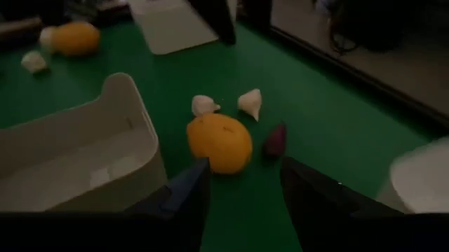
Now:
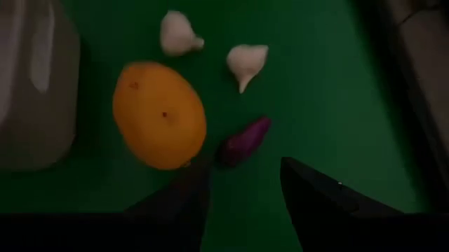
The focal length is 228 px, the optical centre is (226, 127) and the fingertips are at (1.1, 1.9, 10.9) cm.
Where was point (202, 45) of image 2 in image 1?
[219, 107]
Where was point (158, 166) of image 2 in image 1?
[228, 170]
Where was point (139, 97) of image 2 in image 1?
[206, 124]
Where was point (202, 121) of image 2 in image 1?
[247, 133]
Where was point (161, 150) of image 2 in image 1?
[232, 148]
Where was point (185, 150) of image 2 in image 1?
[244, 151]
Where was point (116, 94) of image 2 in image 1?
[189, 131]
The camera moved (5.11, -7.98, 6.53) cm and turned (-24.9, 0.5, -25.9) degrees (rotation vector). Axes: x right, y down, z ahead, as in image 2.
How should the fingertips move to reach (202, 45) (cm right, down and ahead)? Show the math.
Same point in image 1: (219, 107)
Lens distortion: small
Without the rotation = (219, 107) rotated by (24.9, -0.5, 25.9) degrees = (251, -2)
Parallax in x = 251 - 202 = 49 px
Pixels from centre = 251 - 226 = 25 px
Depth = (focal length * move right - pixels from centre * move ahead) / parallax = (228 * 5.11 - 25 * 6.53) / 49 = (1165.08 - 163.25) / 49 = 1001.83 / 49 = 20.4 cm
Right of the camera = (x - centre x) * depth / focal length = (202 - 226) * 20.4 / 228 = -2.1 cm
Down from the camera = (y - centre y) * depth / focal length = (45 - 127) * 20.4 / 228 = -7.3 cm
From the fingertips = (right, down, depth) - fingertips = (-2.1, -7.3, 20.4) - (1.1, 1.9, 10.9) = (-3.2, -9.2, 9.5) cm
Is that point where the fingertips would close? no
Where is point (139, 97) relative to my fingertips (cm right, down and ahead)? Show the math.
Same point in image 1: (206, 124)
Lens distortion: small
Without the rotation = (206, 124) rotated by (24.9, -0.5, 25.9) degrees = (229, 11)
Parallax in x = 229 - 139 = 90 px
Pixels from centre = 229 - 226 = 3 px
Depth = (focal length * move right - pixels from centre * move ahead) / parallax = (228 * 5.11 - 3 * 6.53) / 90 = (1165.08 - 19.59) / 90 = 1145.49 / 90 = 12.7 cm
Right of the camera = (x - centre x) * depth / focal length = (139 - 226) * 12.7 / 228 = -4.8 cm
Down from the camera = (y - centre y) * depth / focal length = (97 - 127) * 12.7 / 228 = -1.7 cm
From the fingertips = (right, down, depth) - fingertips = (-4.8, -1.7, 12.7) - (1.1, 1.9, 10.9) = (-5.9, -3.6, 1.8) cm
Is that point where the fingertips would close? no
